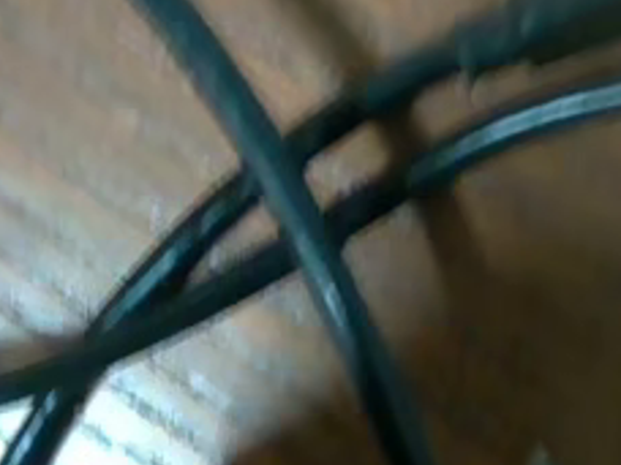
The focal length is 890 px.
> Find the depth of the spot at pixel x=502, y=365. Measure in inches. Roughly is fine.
It's roughly 4 in from the lens.
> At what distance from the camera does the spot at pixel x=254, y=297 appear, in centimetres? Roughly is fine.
Looks like 10 cm.
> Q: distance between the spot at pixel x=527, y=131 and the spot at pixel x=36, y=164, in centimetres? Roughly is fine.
Close to 6 cm.
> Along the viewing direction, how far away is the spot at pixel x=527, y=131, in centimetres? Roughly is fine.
I'd estimate 10 cm.
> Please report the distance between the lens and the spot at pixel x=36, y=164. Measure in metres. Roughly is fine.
Approximately 0.11 m.
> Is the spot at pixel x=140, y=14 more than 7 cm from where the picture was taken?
yes
